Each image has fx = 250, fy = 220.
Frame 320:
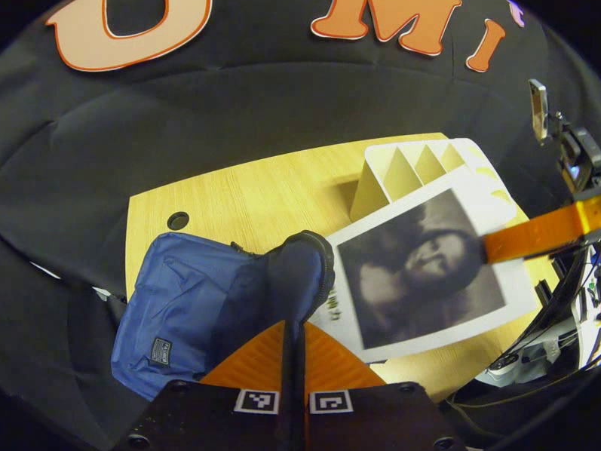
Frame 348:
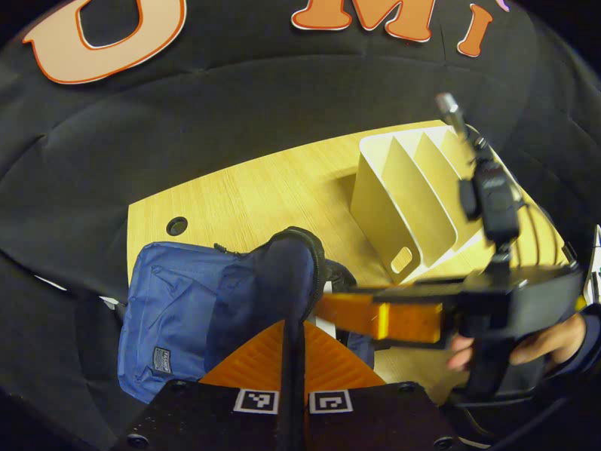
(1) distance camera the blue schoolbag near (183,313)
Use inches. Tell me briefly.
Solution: It's about 12.2 in away.
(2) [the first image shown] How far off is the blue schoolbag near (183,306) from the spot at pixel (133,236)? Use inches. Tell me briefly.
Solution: About 13.1 in apart.
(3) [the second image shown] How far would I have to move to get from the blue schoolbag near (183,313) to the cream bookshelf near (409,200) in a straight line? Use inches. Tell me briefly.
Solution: approx 18.0 in
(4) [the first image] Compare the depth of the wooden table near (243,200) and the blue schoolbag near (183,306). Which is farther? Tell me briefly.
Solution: It's the wooden table.
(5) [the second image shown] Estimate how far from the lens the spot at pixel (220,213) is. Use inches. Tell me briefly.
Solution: It's 21.7 in away.
